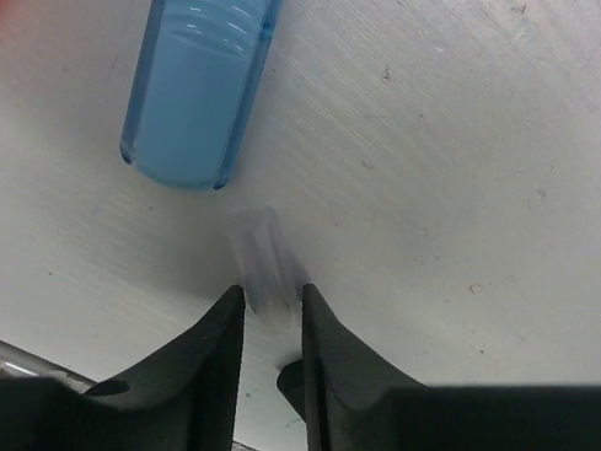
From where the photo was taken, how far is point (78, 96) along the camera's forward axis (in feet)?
0.374

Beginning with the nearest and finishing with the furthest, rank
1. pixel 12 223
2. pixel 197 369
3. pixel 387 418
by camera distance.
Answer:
pixel 387 418 → pixel 197 369 → pixel 12 223

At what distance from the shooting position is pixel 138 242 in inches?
5.41

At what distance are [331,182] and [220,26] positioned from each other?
1.97 inches

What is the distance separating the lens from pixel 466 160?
12.7 cm

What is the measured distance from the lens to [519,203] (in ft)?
0.443

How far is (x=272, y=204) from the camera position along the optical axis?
132mm

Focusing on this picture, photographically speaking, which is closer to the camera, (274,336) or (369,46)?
(369,46)

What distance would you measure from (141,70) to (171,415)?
7.1 centimetres

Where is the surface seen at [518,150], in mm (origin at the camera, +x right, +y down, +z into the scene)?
(57, -20, 126)

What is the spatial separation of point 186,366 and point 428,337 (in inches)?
3.97

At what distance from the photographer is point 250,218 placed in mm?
134

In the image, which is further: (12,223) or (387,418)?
(12,223)

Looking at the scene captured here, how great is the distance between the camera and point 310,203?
133mm

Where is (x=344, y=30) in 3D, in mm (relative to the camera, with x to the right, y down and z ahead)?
(10, -44, 109)

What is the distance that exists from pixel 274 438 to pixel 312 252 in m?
0.093

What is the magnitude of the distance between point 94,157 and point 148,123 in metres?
0.028

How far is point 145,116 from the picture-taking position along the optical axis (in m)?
0.103

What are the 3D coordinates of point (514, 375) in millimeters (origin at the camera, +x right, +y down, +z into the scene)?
(79, 55, 175)

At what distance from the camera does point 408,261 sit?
0.474 ft

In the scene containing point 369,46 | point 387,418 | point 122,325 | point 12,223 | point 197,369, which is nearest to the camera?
point 387,418

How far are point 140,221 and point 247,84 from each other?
5.3 cm

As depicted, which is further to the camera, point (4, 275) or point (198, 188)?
point (4, 275)
